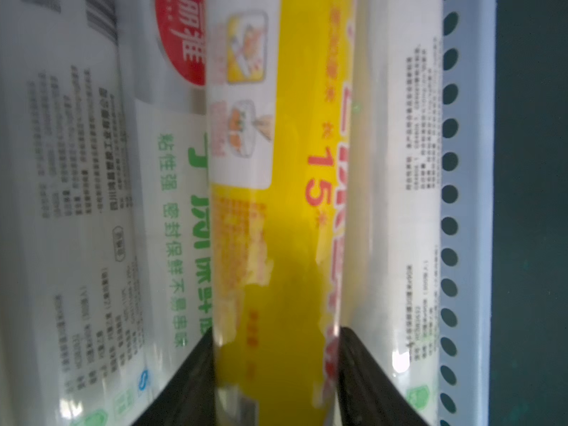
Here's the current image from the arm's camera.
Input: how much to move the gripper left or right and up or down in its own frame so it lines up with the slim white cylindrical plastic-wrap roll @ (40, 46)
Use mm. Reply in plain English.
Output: To line the gripper up with the slim white cylindrical plastic-wrap roll @ (40, 46) in its own frame, it should move 81 mm left and 96 mm up.
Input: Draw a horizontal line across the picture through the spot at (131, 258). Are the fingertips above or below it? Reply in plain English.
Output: The fingertips appear below the spot at (131, 258) in the picture.
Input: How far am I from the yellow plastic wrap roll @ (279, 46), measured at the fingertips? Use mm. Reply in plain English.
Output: Distance from the claw tips to the yellow plastic wrap roll @ (279, 46) is estimated at 94 mm.
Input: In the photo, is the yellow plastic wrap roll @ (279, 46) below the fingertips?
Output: No.
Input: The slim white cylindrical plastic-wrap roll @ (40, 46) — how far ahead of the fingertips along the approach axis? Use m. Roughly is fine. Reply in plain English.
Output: In the gripper's forward direction, the gap from the tips to the slim white cylindrical plastic-wrap roll @ (40, 46) measures 0.03 m.
